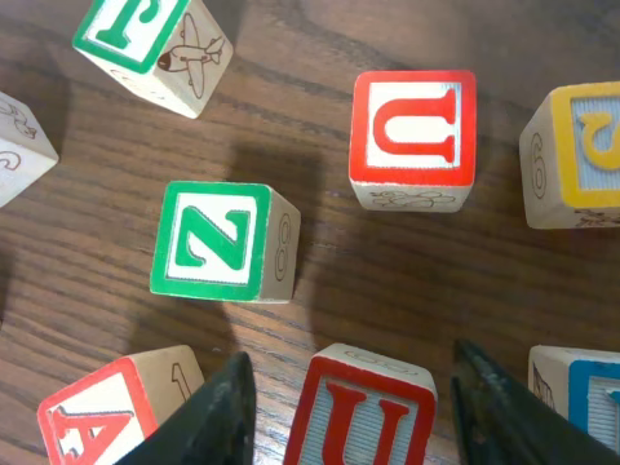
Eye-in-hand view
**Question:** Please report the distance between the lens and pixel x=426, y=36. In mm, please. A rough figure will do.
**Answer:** 137

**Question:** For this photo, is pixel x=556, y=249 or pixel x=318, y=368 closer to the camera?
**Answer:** pixel x=318, y=368

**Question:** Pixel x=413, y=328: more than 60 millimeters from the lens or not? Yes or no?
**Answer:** yes

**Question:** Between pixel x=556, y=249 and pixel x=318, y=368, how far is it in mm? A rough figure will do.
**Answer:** 77

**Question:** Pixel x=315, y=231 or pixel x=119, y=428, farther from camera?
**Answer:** pixel x=315, y=231

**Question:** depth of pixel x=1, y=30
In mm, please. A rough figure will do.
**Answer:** 178

